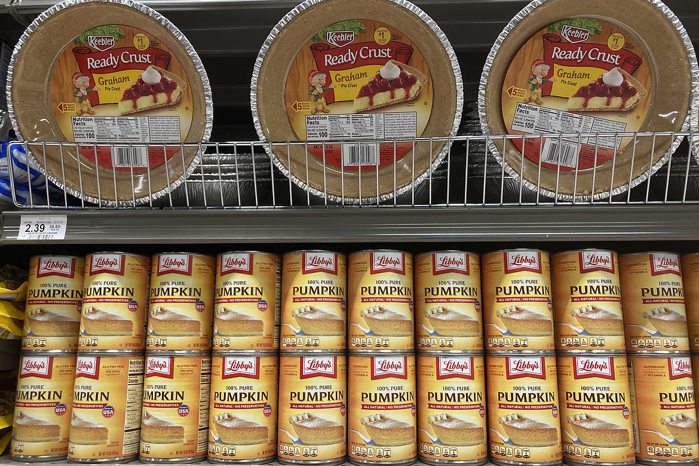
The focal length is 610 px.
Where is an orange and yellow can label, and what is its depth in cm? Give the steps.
Location: (107, 408)
Edge pixels: (98, 458), (114, 356)
Size in pixels = sqrt((114 - 98)^2 + (458 - 356)^2) = 103 px
Real size ≈ 11.3 cm
Distance from the camera = focal length * real size / size in pixels = 610 * 11.3 / 103 = 66.9 cm
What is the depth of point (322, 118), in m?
0.73
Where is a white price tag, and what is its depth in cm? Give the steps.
Location: (42, 227)
Edge pixels: (20, 228), (67, 223)
Size in pixels = sqrt((67 - 20)^2 + (228 - 223)^2) = 47 px
Real size ≈ 5.2 cm
Distance from the camera = focal length * real size / size in pixels = 610 * 5.2 / 47 = 67.5 cm
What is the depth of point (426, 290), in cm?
69.3
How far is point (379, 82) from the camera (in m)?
0.74
